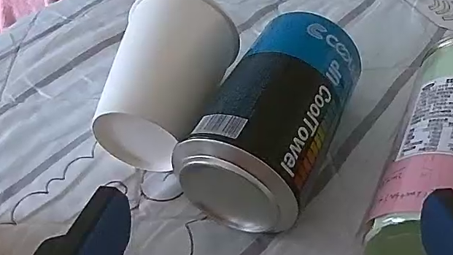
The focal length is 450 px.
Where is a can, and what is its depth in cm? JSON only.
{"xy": [246, 162], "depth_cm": 17.6}
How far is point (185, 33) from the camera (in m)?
0.237
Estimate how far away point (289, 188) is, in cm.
17.9
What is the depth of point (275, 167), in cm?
17.7
